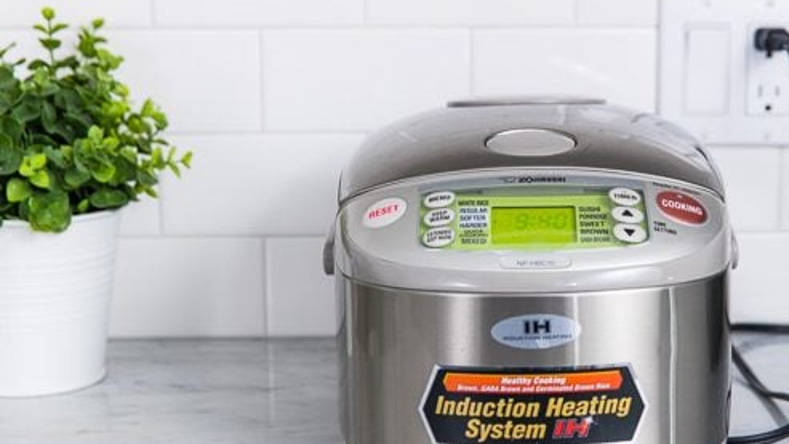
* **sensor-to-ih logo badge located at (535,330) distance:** 107.8 centimeters
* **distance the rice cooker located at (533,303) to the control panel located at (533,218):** 6.0 centimeters
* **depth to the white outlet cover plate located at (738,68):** 151.1 centimeters
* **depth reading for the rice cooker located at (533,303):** 107.7 centimeters
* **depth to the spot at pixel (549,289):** 107.7 centimeters
